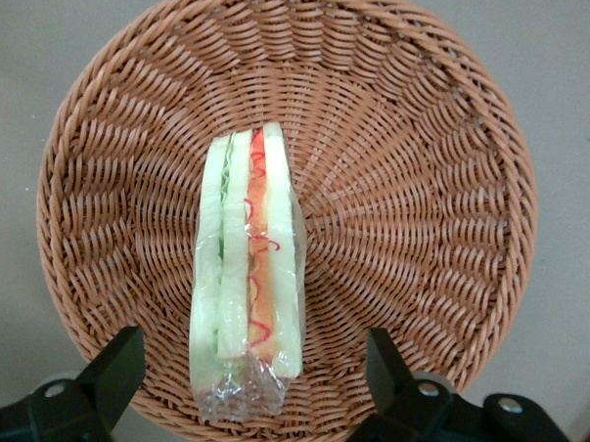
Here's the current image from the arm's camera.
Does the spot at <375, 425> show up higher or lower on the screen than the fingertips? lower
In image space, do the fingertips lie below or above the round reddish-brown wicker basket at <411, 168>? below
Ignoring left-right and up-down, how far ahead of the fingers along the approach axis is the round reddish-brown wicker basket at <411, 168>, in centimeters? ~10.0 cm
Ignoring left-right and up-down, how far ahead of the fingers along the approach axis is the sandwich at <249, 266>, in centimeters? ~2.1 cm
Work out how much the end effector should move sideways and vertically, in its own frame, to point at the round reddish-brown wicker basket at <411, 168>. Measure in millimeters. right by 96 mm, then up by 66 mm
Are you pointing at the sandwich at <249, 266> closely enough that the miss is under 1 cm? no
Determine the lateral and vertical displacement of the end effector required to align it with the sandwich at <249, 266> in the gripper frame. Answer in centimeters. left by 0.5 cm, then up by 2.4 cm
